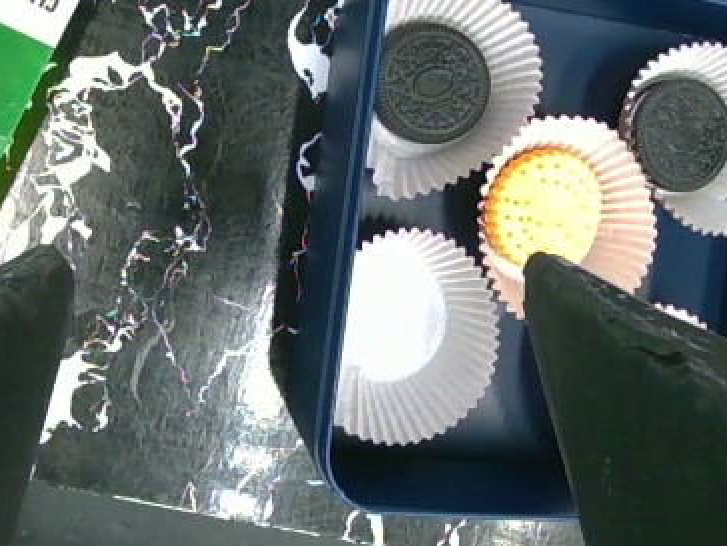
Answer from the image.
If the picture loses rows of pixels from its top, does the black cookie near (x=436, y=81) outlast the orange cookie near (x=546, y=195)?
No
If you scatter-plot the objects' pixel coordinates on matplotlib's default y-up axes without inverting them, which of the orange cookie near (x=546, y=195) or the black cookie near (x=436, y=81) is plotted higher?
The orange cookie
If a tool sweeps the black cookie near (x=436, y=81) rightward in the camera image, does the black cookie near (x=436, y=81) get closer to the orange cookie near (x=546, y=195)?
Yes
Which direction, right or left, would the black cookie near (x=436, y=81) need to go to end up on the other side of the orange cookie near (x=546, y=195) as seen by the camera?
Right
